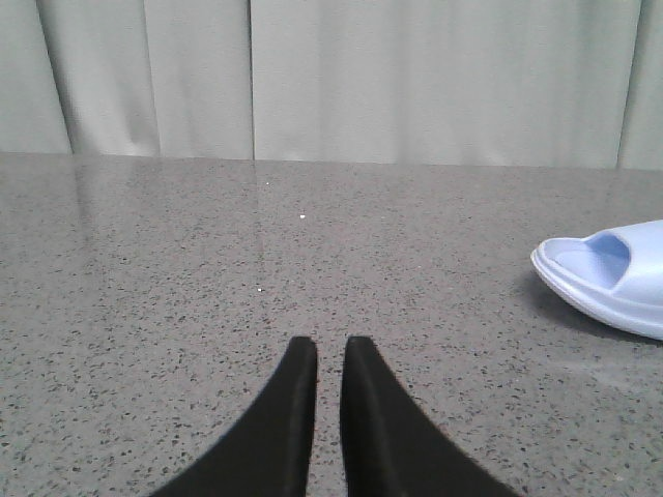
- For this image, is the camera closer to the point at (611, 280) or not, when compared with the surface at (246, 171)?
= Yep.
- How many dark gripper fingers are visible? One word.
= Two
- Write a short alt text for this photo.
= A pale, smooth object sits at the right edge of a speckled grey surface, with a white panelled backdrop behind.
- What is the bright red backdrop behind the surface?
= The backdrop is white, not red; it looks like vertical panels or curtains.
